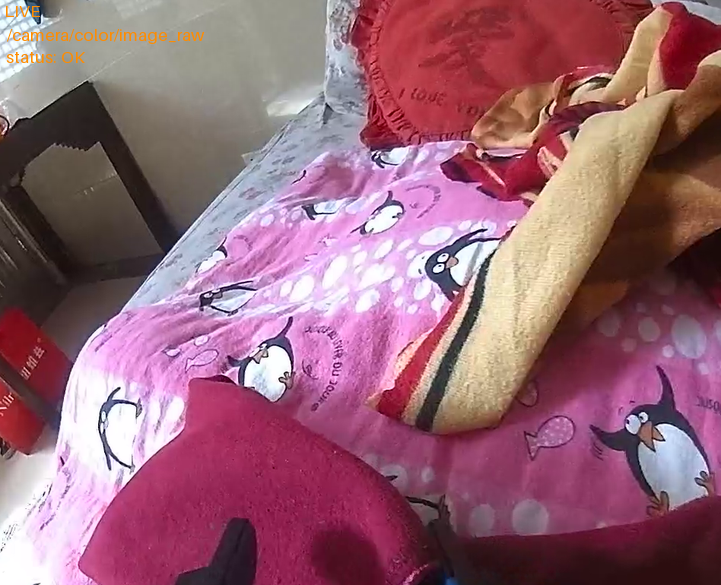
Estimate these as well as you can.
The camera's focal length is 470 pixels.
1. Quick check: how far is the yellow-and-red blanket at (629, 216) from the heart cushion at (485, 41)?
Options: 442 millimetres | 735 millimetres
442 millimetres
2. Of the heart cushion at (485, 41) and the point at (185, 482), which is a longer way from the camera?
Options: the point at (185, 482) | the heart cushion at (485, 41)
the heart cushion at (485, 41)
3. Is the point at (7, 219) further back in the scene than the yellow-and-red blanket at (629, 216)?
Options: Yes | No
Yes
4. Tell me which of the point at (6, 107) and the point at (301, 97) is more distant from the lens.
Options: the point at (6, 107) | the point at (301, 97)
the point at (6, 107)
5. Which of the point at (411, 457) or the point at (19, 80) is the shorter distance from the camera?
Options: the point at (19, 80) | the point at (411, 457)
the point at (411, 457)
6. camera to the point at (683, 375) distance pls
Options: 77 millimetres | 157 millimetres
157 millimetres
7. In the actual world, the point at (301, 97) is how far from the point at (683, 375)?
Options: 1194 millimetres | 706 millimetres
1194 millimetres
